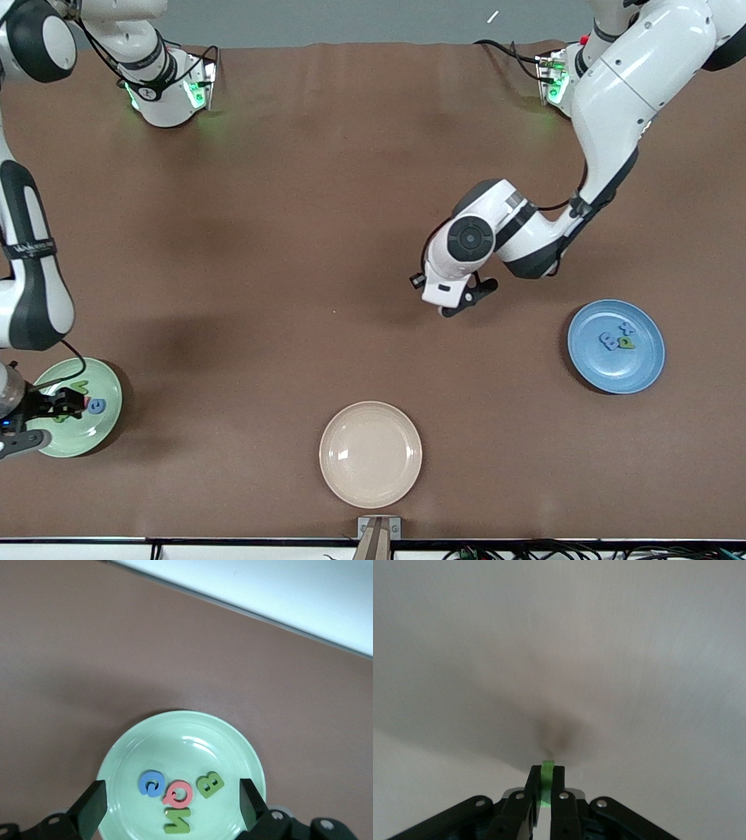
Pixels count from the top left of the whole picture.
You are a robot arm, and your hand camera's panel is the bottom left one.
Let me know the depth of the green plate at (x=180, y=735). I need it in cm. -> The camera is 27.2 cm from the green plate at (x=180, y=735).
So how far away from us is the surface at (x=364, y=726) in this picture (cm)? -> About 30.7 cm from the camera.
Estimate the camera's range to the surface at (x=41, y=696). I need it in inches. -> Maybe 10.2 in.
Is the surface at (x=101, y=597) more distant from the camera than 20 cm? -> Yes.
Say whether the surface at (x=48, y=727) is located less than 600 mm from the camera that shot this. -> Yes.
